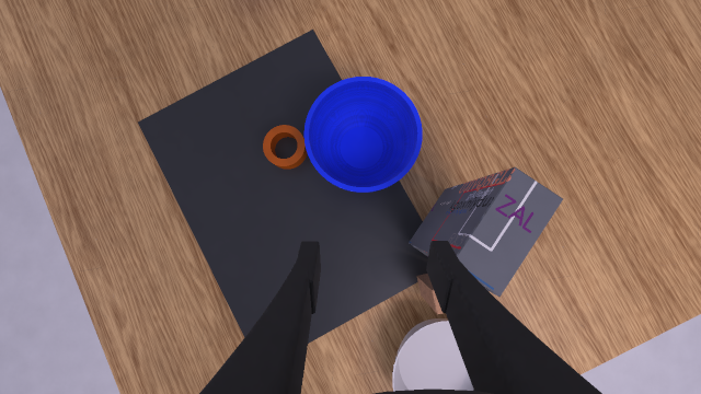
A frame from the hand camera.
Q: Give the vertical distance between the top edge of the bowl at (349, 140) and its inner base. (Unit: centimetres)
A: 6 cm.
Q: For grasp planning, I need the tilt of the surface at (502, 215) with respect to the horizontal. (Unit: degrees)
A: 0°.
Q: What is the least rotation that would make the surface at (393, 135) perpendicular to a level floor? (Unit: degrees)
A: 41°.
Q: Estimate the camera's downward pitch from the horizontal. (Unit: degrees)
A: 86°.
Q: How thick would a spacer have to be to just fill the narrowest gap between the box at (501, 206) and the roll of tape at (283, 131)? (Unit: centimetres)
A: 16 cm.
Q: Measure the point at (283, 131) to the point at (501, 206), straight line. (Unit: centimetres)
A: 24 cm.
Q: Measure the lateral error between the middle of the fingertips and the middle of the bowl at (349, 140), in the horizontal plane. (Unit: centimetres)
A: 10 cm.
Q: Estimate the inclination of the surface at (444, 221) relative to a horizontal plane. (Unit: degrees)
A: 90°.
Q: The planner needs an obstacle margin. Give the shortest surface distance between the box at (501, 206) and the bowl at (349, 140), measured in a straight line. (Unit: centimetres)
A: 5 cm.
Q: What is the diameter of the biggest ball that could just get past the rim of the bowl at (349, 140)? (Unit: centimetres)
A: 11 cm.
